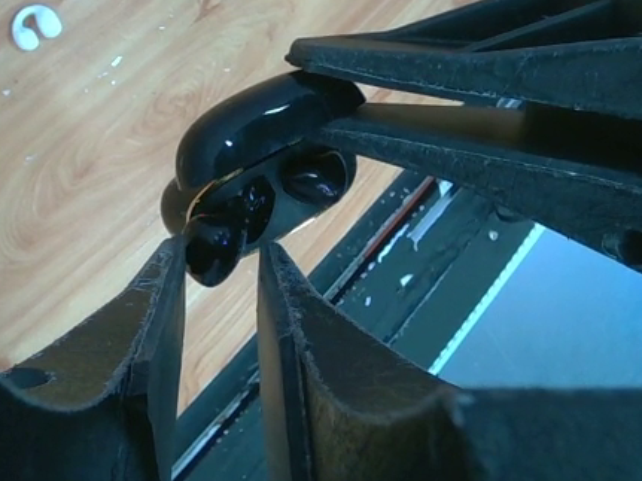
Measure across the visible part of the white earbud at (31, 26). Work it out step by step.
True size ≈ 2.8 cm
Edges: (13, 38), (56, 12)
Size in pixels = √((56 - 13)² + (38 - 12)²) = 50 px
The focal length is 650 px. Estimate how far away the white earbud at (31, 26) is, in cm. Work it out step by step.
Distance = focal length × true size / size in pixels = 650 × 2.8 / 50 = 36.4 cm
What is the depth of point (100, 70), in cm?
39.8
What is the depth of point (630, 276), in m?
0.710
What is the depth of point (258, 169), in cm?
16.1
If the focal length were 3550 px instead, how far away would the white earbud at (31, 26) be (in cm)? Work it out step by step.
Distance = focal length × true size / size in pixels = 3550 × 2.8 / 50 = 198.8 cm
